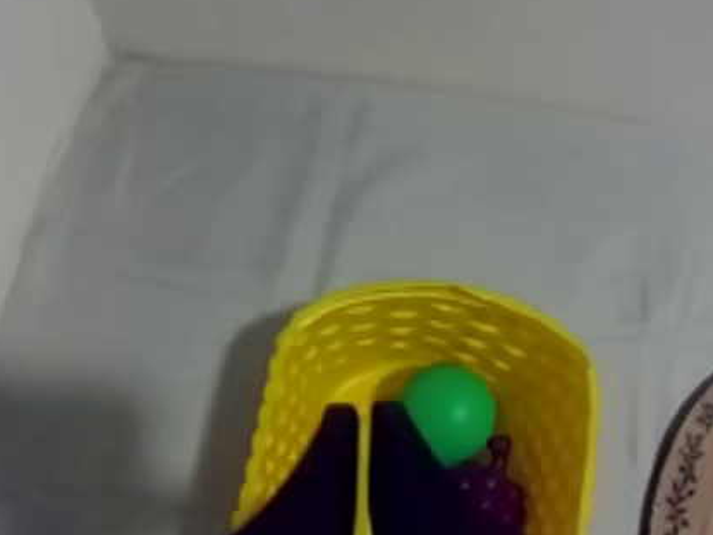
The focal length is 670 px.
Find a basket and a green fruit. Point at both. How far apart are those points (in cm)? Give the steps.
Basket: at (382, 329), depth ≈ 43.3 cm
Green fruit: at (447, 398), depth ≈ 41.3 cm
Difference across the image ≈ 5.9 cm
Depth difference = 43.3 - 41.3 = 2.0 cm
Distance = √(difference across the image² + depth difference²) = √(5.9² + 2.0²) = 6.2 cm
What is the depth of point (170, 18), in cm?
59.0
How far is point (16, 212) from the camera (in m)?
0.51
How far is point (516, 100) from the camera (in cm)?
60.4
